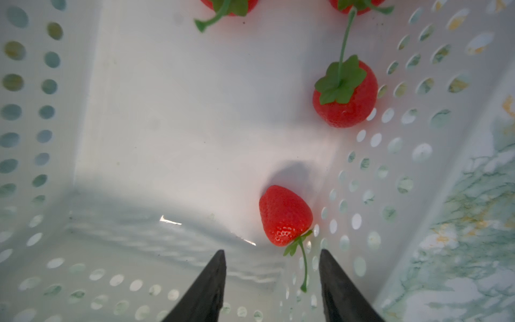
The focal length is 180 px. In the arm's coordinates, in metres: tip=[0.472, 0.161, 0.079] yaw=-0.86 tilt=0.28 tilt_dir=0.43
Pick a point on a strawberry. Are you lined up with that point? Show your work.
Strawberry: at (287, 215)
Where the gripper would land: (264, 221)
Error right in the image ≈ 0.016 m
Error up in the image ≈ 0.008 m
Image right, in the arm's axes = (cos(yaw), sin(yaw)) = (cos(-0.86), sin(-0.86)) = (0.652, -0.758)
Image up, in the arm's axes = (-sin(yaw), cos(yaw)) = (0.758, 0.652)
Move = error right × image right + error up × image up = 0.016 × (0.652, -0.758) + 0.008 × (0.758, 0.652) = (0.016, -0.007) m
Goal = tip + move = (0.472, 0.161) + (0.016, -0.007) = (0.488, 0.154) m
Distance to move = √(0.016² + (-0.007)²) = 0.017 m
Lined up (within 0.02 m)? 0.017 < 0.02, so yes
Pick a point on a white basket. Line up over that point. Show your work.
White basket: at (181, 121)
Where the gripper would land: (264, 221)
Error right in the image ≈ -0.061 m
Error up in the image ≈ 0.067 m
Image right, in the arm's axes = (cos(yaw), sin(yaw)) = (cos(-0.86), sin(-0.86)) = (0.652, -0.758)
Image up, in the arm's axes = (-sin(yaw), cos(yaw)) = (0.758, 0.652)
Move = error right × image right + error up × image up = -0.061 × (0.652, -0.758) + 0.067 × (0.758, 0.652) = (0.011, 0.090) m
Goal = tip + move = (0.472, 0.161) + (0.011, 0.090) = (0.483, 0.251) m
Distance to move = √(0.011² + 0.090²) = 0.091 m
Lined up before moving (within 0.02 m)? 0.091 ≥ 0.02, so no
